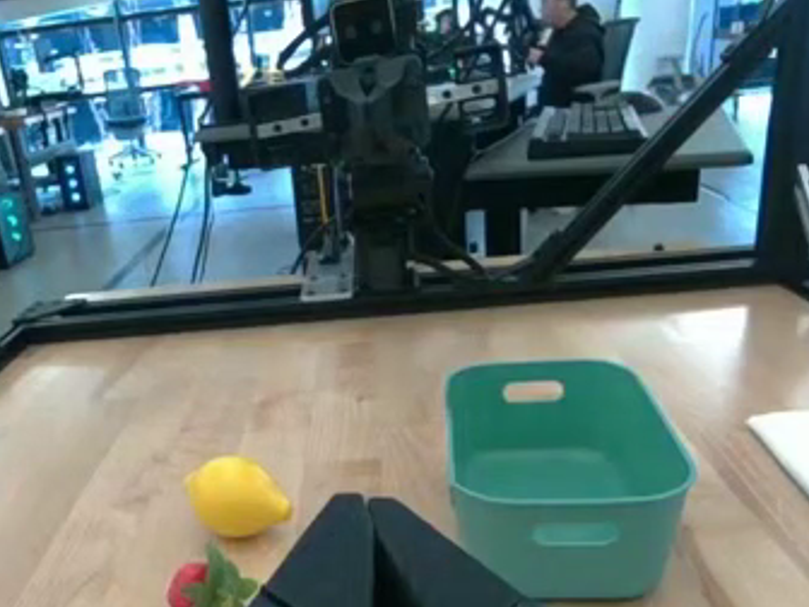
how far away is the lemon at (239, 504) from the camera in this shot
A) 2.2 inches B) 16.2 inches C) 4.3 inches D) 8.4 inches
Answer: B
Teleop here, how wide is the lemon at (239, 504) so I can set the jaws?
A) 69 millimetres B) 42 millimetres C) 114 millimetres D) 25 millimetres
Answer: B
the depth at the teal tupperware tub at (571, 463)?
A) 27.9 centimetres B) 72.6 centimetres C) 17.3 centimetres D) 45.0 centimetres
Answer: D
